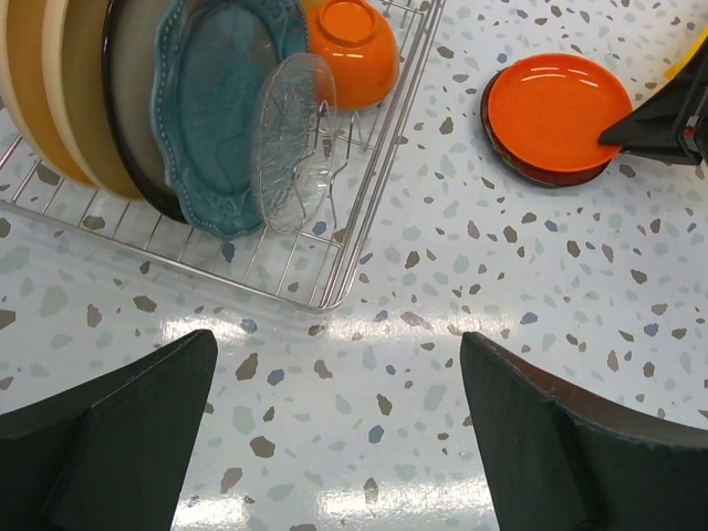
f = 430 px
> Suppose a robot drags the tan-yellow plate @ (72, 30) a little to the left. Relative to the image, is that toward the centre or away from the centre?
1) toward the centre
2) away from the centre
2) away from the centre
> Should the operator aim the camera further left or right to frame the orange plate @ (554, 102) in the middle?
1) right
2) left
1) right
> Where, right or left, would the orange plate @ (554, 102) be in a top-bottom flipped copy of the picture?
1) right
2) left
1) right
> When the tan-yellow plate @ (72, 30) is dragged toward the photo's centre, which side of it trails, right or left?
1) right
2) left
2) left
